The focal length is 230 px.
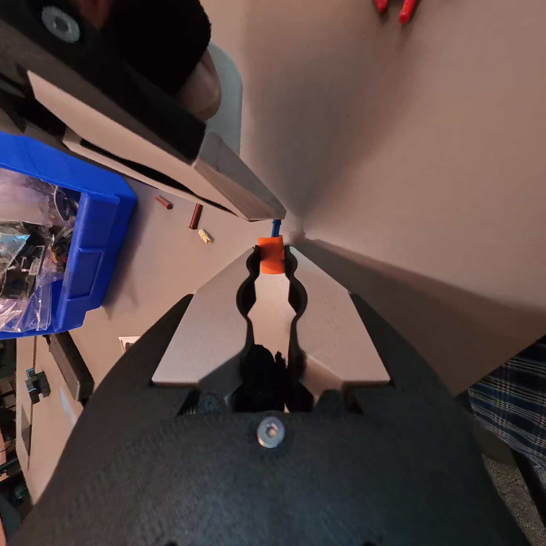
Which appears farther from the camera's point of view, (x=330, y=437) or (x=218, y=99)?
(x=218, y=99)

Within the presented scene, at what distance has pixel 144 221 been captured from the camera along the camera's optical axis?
24.5 cm

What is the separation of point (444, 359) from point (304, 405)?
0.279ft

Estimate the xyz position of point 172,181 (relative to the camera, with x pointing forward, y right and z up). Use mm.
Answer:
(111, -48, 44)

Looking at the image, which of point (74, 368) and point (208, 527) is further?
point (74, 368)

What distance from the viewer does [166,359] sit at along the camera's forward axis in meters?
0.069

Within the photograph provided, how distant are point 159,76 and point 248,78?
113 millimetres

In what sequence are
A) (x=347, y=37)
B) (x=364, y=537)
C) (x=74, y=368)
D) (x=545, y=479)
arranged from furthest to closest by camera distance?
(x=545, y=479), (x=74, y=368), (x=347, y=37), (x=364, y=537)

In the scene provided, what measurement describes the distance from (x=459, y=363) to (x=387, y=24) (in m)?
0.168

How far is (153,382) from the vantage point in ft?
0.206

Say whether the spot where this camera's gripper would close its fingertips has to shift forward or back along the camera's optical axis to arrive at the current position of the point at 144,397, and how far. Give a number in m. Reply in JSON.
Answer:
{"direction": "back", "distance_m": 0.092}

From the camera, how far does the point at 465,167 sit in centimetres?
10.2

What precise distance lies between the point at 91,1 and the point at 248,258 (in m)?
0.094

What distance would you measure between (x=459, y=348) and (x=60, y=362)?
568 millimetres

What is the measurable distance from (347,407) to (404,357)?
23 mm

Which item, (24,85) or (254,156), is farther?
(254,156)

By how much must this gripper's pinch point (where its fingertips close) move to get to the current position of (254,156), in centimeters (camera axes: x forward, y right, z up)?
(1.0, -1.3, 6.6)

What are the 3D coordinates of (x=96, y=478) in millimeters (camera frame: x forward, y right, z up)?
(43, -33, -38)

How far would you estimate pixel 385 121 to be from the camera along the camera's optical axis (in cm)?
11.6

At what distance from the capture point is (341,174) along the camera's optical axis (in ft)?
0.430

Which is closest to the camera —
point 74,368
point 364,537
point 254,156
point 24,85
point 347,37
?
point 364,537

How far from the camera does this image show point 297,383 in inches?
6.15

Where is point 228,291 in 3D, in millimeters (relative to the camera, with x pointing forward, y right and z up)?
(96, -18, -8)

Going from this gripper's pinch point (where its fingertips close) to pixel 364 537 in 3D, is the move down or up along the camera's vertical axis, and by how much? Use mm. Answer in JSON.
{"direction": "down", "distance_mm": 58}

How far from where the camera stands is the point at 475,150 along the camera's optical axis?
0.099 meters

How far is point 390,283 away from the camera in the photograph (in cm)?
12.3

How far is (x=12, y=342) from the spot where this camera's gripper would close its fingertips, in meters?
2.897
